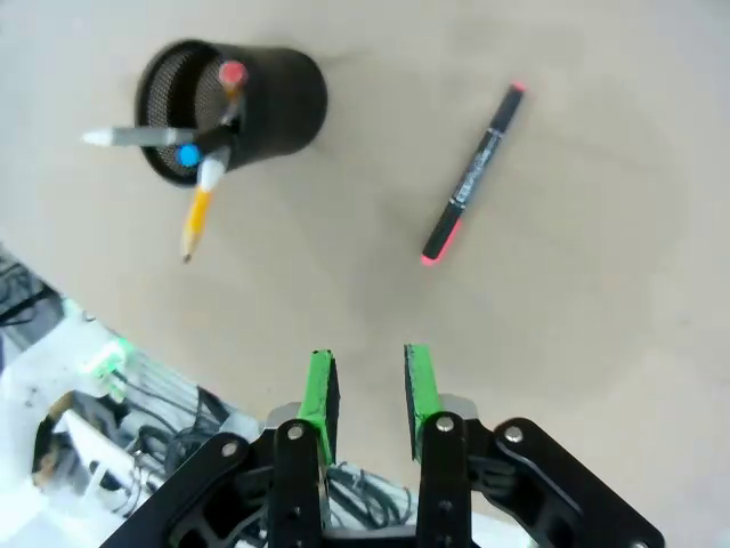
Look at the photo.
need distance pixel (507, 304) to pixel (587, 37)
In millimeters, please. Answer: approximately 188 millimeters
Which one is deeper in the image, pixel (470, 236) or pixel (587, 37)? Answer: pixel (470, 236)
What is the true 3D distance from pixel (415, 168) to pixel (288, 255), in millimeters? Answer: approximately 124 millimeters
